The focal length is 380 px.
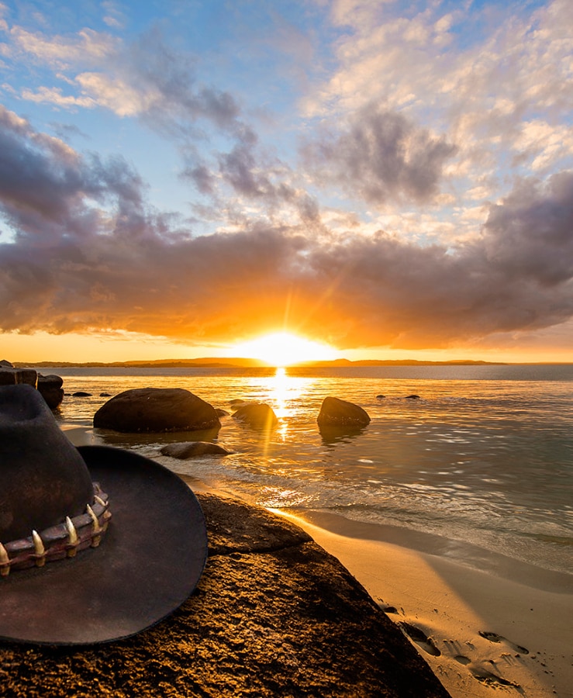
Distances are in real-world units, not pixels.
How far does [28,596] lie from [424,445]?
11.8 meters

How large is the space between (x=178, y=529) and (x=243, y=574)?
0.63 m

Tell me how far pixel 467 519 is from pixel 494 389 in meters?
42.8

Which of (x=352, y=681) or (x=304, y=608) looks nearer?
(x=352, y=681)

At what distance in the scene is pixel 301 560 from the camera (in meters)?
2.58

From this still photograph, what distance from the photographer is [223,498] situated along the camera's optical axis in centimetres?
334

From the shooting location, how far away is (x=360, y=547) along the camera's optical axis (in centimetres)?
434

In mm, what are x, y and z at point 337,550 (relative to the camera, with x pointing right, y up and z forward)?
(562, -2211, 4133)

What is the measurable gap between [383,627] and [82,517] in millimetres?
1709

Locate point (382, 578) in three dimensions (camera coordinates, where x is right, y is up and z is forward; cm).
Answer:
(91, -217, 356)

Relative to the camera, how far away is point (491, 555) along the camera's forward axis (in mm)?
4387

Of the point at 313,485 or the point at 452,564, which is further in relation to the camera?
the point at 313,485

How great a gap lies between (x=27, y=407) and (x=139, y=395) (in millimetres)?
13788

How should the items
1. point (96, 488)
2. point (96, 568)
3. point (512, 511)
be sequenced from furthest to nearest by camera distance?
1. point (512, 511)
2. point (96, 488)
3. point (96, 568)

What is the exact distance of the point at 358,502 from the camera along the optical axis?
6.28m

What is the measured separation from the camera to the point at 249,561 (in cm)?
241

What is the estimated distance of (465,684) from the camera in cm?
228

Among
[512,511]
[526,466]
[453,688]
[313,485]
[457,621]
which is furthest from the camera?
[526,466]

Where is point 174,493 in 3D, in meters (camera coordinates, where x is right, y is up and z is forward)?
(-0.62, -0.80, 2.09)

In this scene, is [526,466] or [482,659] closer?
[482,659]

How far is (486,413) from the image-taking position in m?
20.7

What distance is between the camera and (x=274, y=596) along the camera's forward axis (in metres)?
2.12

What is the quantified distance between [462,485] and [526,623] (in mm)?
4856
